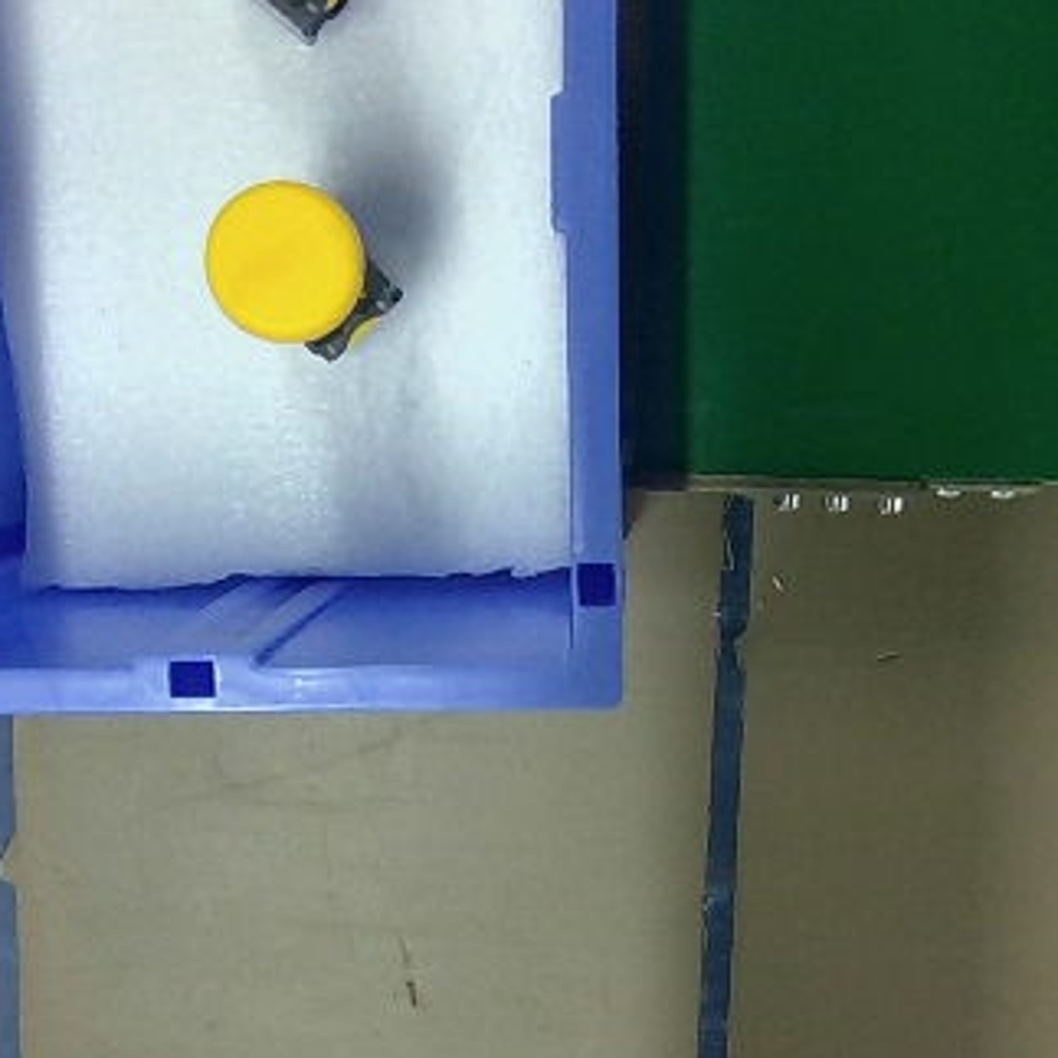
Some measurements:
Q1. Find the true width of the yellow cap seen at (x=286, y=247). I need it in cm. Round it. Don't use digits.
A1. Four centimetres

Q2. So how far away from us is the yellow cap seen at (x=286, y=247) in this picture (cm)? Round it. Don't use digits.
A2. Thirty-seven centimetres

